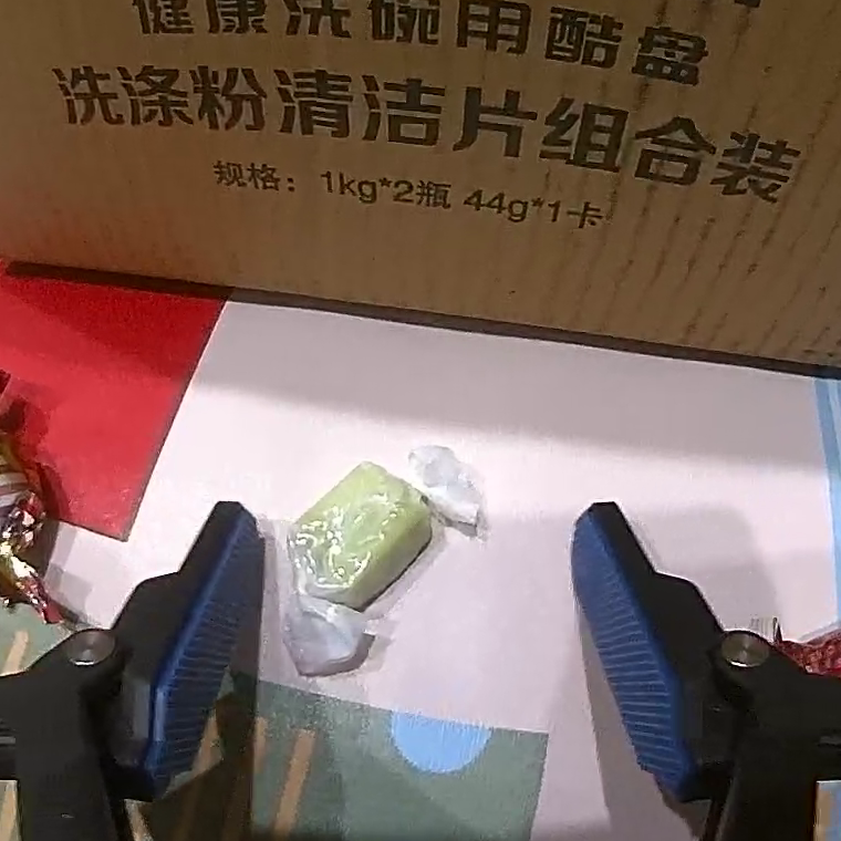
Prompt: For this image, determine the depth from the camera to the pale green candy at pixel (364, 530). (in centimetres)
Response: About 11.6 centimetres.

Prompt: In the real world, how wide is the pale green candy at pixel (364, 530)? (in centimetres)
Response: roughly 2.6 centimetres

